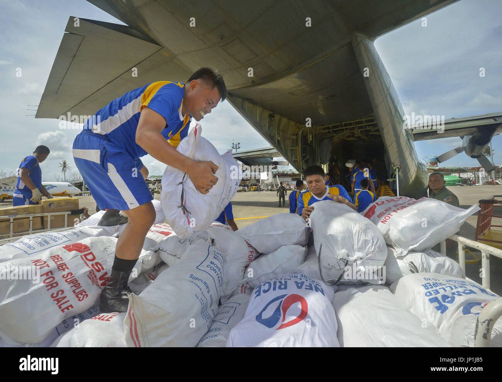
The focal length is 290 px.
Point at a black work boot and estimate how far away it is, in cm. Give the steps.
Location: (115, 293)
Opposite edges: (109, 312), (122, 271)
Apparent span = sqrt((122 - 109)^2 + (312 - 271)^2) = 43 px
Physical span ≈ 22.2 cm
Distance = focal length * physical span / apparent span = 290 * 22.2 / 43 = 149.7 cm
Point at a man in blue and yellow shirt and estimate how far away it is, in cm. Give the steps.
Location: (123, 164)
Opposite edges: (101, 310), (202, 68)
Apparent span = sqrt((202 - 101)^2 + (310 - 68)^2) = 262 px
Physical span ≈ 139.3 cm
Distance = focal length * physical span / apparent span = 290 * 139.3 / 262 = 154.2 cm
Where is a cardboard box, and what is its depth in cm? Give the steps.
Location: (59, 204)
Opposite edges: (41, 205), (78, 203)
Apparent span = sqrt((78 - 41)^2 + (205 - 203)^2) = 37 px
Physical span ≈ 40.1 cm
Distance = focal length * physical span / apparent span = 290 * 40.1 / 37 = 314.3 cm
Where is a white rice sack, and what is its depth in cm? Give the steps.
Location: (379, 320)
Opposite edges: (333, 303), (449, 345)
Apparent span = sqrt((449 - 333)^2 + (345 - 303)^2) = 123 px
Physical span ≈ 53.1 cm
Distance = focal length * physical span / apparent span = 290 * 53.1 / 123 = 125.2 cm
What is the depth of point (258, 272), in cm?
185.9
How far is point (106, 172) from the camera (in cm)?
153.4
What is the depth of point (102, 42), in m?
3.604
